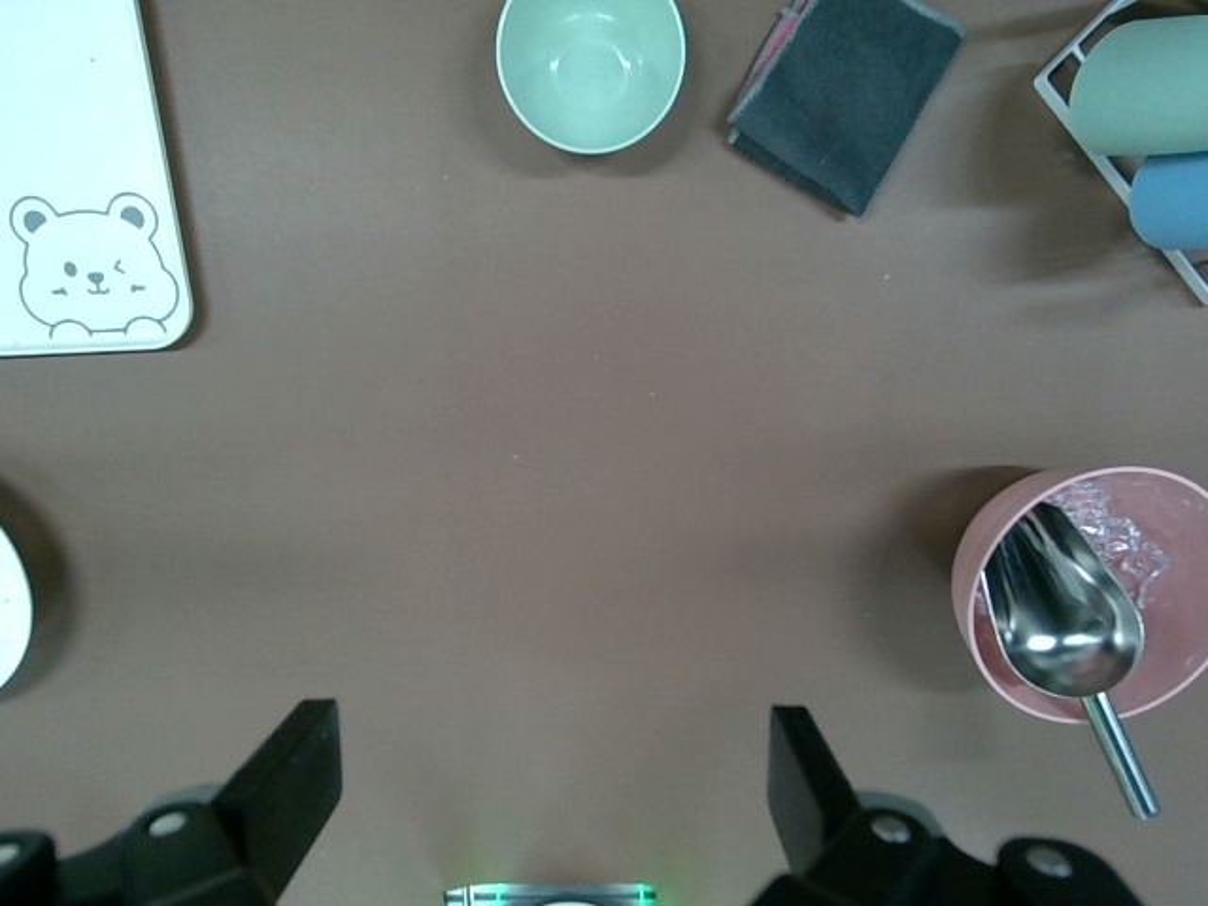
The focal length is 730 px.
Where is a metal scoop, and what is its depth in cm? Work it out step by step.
Position in the image: (1071, 633)
Endpoints: (1052, 694), (1142, 625)
Size in pixels = sqrt((1142 - 1052)^2 + (694 - 625)^2) = 113 px
True size ≈ 7.9 cm
Distance from the camera = focal length * true size / size in pixels = 730 * 7.9 / 113 = 51.0 cm
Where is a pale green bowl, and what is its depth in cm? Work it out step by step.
Position in the image: (589, 67)
Endpoints: (499, 77), (682, 77)
Size in pixels = 682 - 499 = 183 px
True size ≈ 12.0 cm
Distance from the camera = focal length * true size / size in pixels = 730 * 12.0 / 183 = 47.9 cm
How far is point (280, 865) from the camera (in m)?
0.122
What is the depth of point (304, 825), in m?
0.133
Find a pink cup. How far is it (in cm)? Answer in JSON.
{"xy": [1167, 504], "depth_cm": 52.8}
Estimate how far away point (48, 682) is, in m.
0.611
